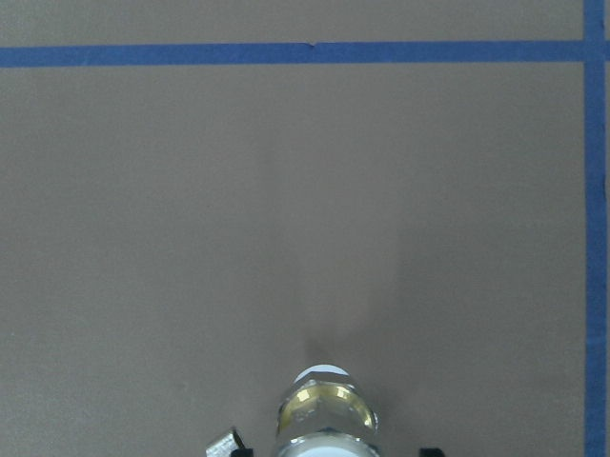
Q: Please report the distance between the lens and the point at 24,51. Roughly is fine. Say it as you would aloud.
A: twenty-two centimetres
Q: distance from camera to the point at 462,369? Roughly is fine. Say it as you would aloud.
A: twenty-one centimetres
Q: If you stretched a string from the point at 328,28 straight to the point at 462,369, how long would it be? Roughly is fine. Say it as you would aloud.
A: eighteen centimetres
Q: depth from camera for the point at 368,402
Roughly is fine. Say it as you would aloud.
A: twenty-two centimetres
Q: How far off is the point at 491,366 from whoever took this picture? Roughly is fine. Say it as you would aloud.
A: twenty-one centimetres
